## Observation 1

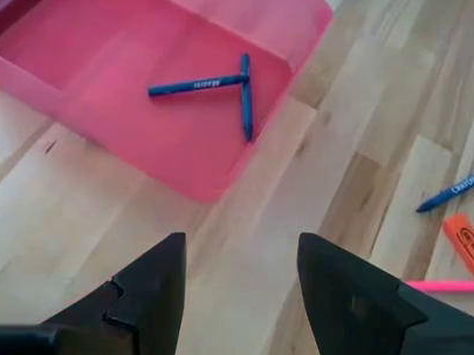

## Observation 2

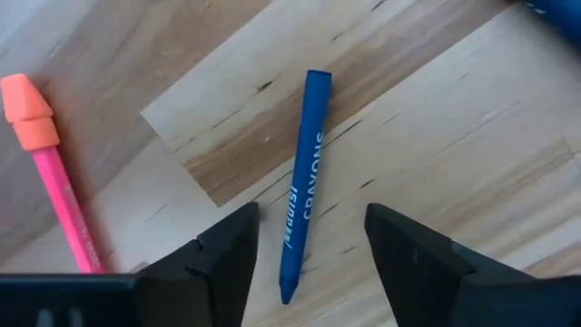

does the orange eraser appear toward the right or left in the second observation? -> left
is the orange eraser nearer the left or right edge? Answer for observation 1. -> right
